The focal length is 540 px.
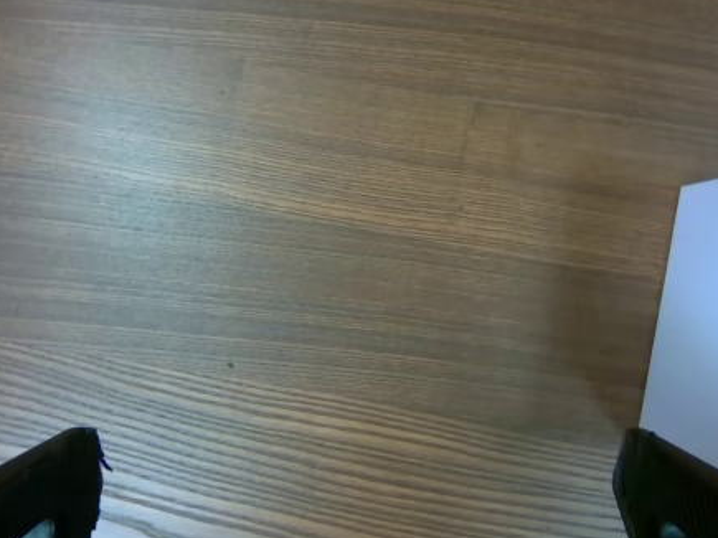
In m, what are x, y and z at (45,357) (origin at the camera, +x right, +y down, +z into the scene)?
(-0.219, 0.062, 0.374)

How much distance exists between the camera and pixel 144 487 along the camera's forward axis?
37.5 centimetres

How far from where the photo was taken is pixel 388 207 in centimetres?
37.5

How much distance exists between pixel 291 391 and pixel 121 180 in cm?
18.9

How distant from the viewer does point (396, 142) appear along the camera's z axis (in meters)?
0.375

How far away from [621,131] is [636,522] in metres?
0.349

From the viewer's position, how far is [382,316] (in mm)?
376

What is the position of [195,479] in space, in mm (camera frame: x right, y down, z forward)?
(-114, 147, 376)

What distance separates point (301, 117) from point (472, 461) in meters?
0.270

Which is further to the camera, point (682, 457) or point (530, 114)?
point (530, 114)

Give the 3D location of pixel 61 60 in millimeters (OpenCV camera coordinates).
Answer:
(-208, -146, 372)

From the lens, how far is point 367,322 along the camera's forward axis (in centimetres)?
37.5

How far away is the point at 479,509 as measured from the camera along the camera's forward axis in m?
0.378

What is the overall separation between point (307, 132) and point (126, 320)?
0.182 metres

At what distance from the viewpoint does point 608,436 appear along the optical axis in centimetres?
37.8

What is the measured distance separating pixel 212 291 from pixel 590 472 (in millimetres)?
296

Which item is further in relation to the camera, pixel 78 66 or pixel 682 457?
pixel 78 66

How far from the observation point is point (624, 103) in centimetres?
37.6

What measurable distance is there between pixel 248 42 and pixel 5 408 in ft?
1.009

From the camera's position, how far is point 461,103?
37.5cm
